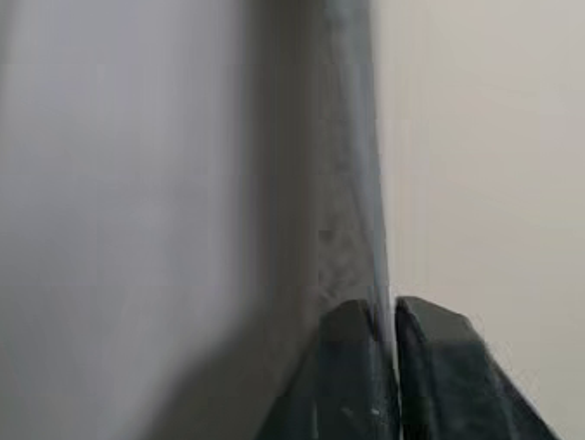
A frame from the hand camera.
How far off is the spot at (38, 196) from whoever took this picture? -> 12.5 centimetres.
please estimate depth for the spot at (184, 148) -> 12.9 centimetres.
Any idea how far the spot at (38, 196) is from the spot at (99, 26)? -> 4.1 centimetres.
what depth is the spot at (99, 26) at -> 14.5 centimetres.
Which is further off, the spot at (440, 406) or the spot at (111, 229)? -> The spot at (111, 229).
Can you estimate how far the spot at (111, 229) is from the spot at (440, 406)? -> 7.3 centimetres.
